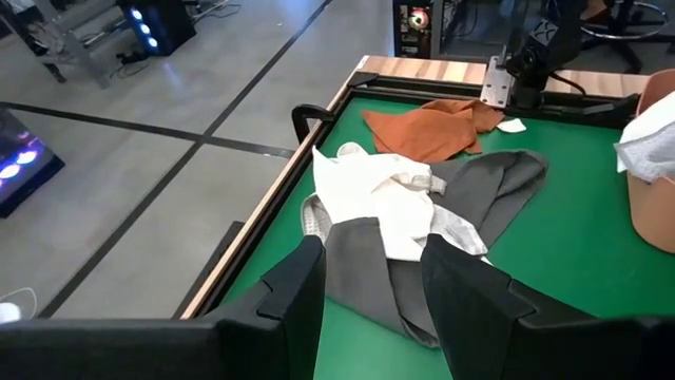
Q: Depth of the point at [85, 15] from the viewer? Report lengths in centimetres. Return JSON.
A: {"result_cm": 274.1}
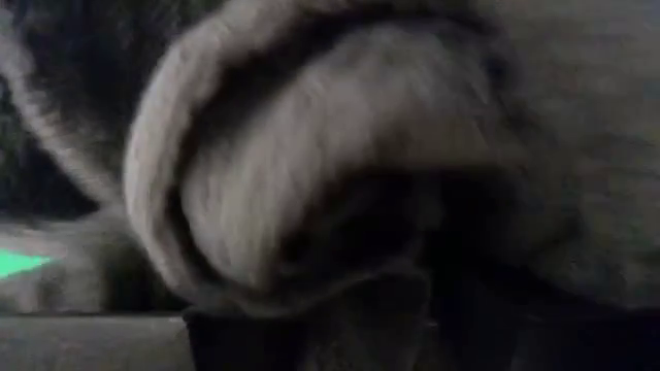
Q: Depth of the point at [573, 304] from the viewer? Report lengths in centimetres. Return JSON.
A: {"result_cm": 6.1}
